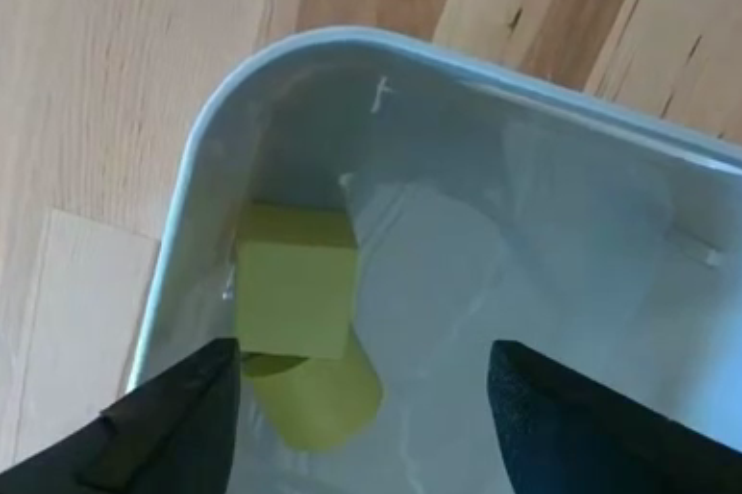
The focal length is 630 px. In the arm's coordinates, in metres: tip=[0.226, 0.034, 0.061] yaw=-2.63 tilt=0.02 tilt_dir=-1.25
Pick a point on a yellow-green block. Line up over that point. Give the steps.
Yellow-green block: at (296, 247)
Where the gripper would land: (361, 286)
Offset right in the image ≈ -0.015 m
Offset up in the image ≈ 0.011 m
Image right, in the arm's axes = (cos(yaw), sin(yaw)) = (cos(-2.63), sin(-2.63)) = (-0.872, -0.490)
Image up, in the arm's axes = (-sin(yaw), cos(yaw)) = (0.490, -0.872)
Move = offset right * image right + offset up * image up = -0.015 * (-0.872, -0.490) + 0.011 * (0.490, -0.872) = (0.018, -0.002) m
Goal = tip + move = (0.226, 0.034) + (0.018, -0.002) = (0.244, 0.032) m
Distance to move = sqrt(0.018^2 + (-0.002)^2) = 0.018 m
Lined up already (within 0.02 m)? 0.018 < 0.02, so yes
